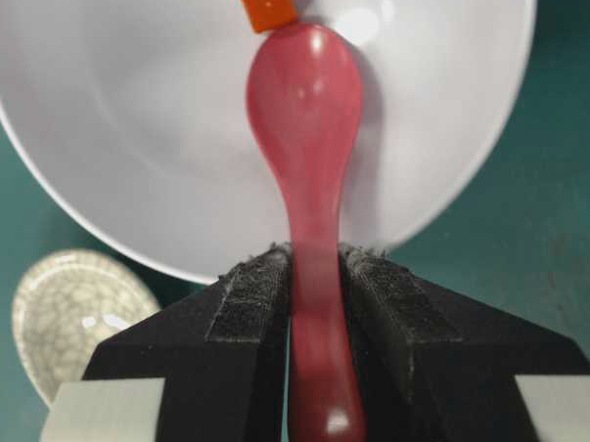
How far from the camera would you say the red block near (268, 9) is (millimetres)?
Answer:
The z-distance from the camera to the red block near (268, 9) is 206 mm.
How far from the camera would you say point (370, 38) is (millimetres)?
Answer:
The z-distance from the camera to point (370, 38) is 220 mm.
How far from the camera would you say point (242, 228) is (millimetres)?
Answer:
The z-distance from the camera to point (242, 228) is 202 mm.
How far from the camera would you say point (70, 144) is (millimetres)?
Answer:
The z-distance from the camera to point (70, 144) is 196 mm.
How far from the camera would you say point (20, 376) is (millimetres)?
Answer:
The z-distance from the camera to point (20, 376) is 283 mm.
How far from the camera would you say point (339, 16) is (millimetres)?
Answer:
The z-distance from the camera to point (339, 16) is 222 mm.
